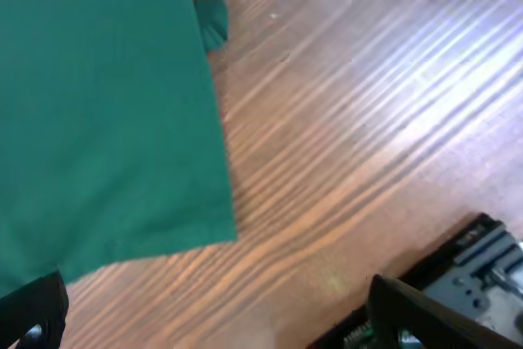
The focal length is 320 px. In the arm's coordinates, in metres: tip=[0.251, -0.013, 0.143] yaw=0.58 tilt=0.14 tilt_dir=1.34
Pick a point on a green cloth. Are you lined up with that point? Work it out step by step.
Green cloth: at (74, 182)
Where the gripper would land: (204, 152)
Offset right in the picture ~ -0.101 m
Offset up in the picture ~ -0.022 m
Picture right, in the arm's axes = (cos(yaw), sin(yaw)) = (cos(0.58), sin(0.58)) = (0.836, 0.548)
Picture up, in the arm's axes = (-sin(yaw), cos(yaw)) = (-0.548, 0.836)
Move = offset right * picture right + offset up * picture up = -0.101 * (0.836, 0.548) + (-0.022) * (-0.548, 0.836) = (-0.072, -0.074) m
Goal = tip + move = (0.251, -0.013) + (-0.072, -0.074) = (0.179, -0.087) m
Length of the move = sqrt((-0.072)**2 + (-0.074)**2) = 0.103 m
Lined up (within 0.02 m)? 0.103 >= 0.02, so no
